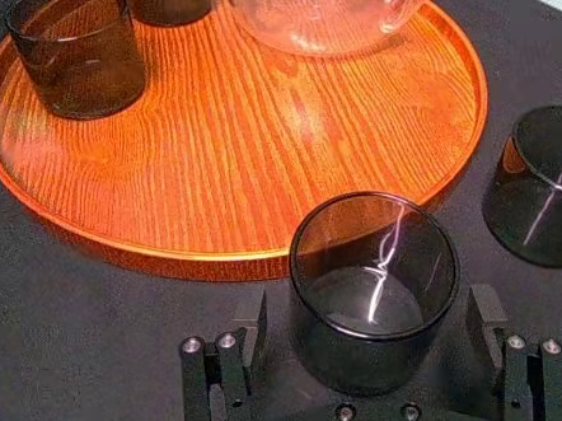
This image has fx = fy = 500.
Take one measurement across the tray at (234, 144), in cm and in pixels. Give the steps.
Real span ≈ 32.0 cm
Edge pixels: (14, 195), (454, 23)
Span in the image = √((454 − 14)² + (195 − 23)²) = 472 px
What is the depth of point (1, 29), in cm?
37.9
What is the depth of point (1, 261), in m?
0.24
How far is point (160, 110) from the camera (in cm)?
32.4
